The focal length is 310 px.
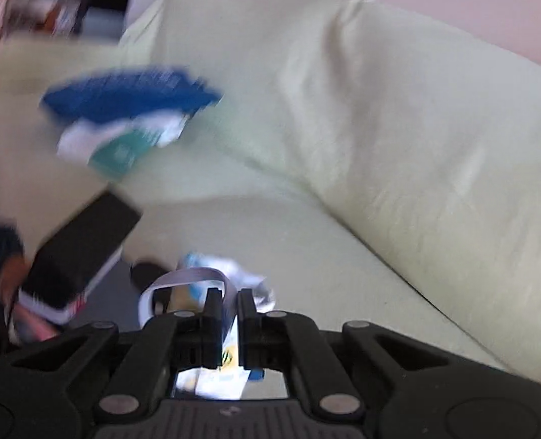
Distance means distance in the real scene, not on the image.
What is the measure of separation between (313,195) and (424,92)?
0.908 feet

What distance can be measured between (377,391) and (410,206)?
0.48 m

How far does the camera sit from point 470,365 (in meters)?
0.06

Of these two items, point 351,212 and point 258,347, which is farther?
point 351,212

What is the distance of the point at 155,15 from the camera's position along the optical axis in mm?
709

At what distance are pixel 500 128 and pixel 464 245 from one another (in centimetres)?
19.6

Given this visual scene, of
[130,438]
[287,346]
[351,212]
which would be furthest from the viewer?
[351,212]

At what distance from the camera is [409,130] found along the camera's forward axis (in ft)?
1.50

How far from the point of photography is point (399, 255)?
51.4cm

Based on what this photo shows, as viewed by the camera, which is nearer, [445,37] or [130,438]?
[130,438]

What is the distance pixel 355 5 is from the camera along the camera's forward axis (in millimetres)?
470

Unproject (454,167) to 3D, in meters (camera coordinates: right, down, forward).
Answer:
(0.293, -0.077, 0.433)

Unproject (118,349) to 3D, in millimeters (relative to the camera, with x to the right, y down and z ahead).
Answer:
(-42, 38, 77)

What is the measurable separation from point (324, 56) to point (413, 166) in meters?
0.26

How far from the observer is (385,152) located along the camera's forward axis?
492 millimetres

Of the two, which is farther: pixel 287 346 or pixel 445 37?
pixel 445 37

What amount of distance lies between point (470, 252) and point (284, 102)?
1.385 ft

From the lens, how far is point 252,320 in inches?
4.08

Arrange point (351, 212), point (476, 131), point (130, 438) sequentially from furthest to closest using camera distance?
point (351, 212) > point (476, 131) > point (130, 438)

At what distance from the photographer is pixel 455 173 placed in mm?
435

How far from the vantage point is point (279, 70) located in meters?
0.56

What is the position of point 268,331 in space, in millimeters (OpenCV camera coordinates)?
(0, 37, 102)

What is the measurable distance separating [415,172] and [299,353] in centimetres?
47.0
